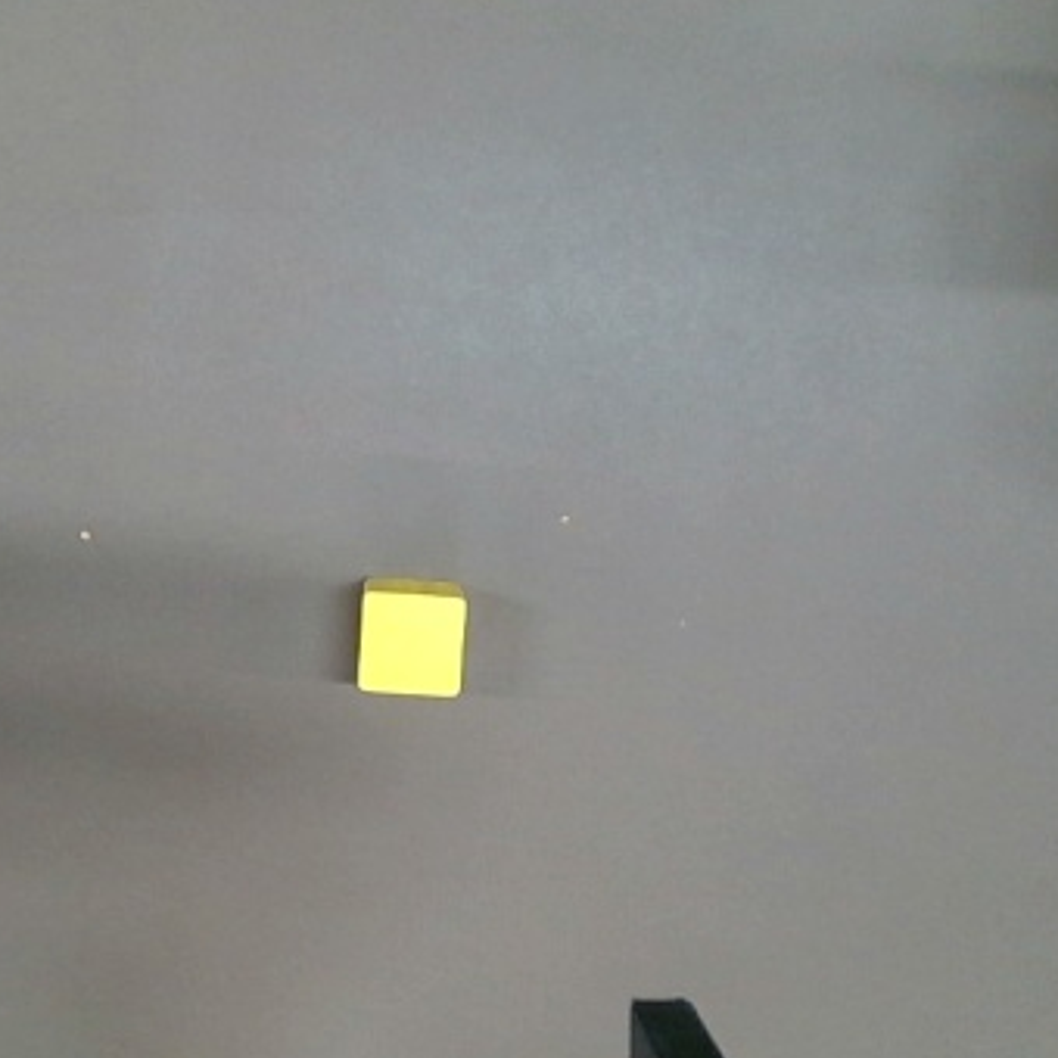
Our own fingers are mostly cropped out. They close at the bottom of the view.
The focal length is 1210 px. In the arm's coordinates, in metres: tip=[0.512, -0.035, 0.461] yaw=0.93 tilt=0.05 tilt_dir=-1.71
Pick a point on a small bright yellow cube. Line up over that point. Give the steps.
Small bright yellow cube: pixel (415, 620)
Where the gripper would land: (366, 586)
Error right in the picture ≈ 0.023 m
Error up in the picture ≈ -0.015 m
Picture right, in the arm's axes = (cos(yaw), sin(yaw)) = (cos(0.93), sin(0.93)) = (0.598, 0.802)
Picture up, in the arm's axes = (-sin(yaw), cos(yaw)) = (-0.802, 0.598)
Move = error right × picture right + error up × picture up = 0.023 × (0.598, 0.802) + (-0.015) × (-0.802, 0.598) = (0.026, 0.009) m
New position = tip + move = (0.512, -0.035) + (0.026, 0.009) = (0.538, -0.026) m
Length of the move = √(0.026² + 0.009²) = 0.028 m
Lined up before moving (within 0.02 m)? 0.028 ≥ 0.02, so no
